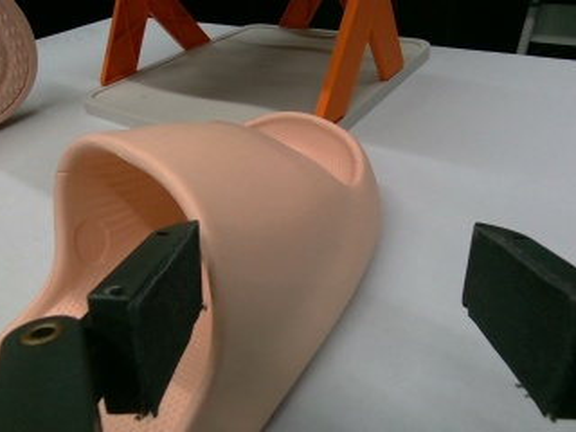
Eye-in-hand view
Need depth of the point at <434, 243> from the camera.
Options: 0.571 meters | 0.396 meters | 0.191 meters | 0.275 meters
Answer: 0.191 meters
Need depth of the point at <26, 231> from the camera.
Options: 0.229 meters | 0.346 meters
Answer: 0.229 meters
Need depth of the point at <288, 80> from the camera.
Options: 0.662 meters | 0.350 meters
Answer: 0.350 meters
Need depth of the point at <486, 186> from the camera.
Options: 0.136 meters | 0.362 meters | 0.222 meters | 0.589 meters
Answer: 0.222 meters
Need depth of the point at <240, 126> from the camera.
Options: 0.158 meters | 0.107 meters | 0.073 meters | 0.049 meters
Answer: 0.158 meters
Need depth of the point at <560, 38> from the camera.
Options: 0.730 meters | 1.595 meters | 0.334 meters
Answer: 1.595 meters
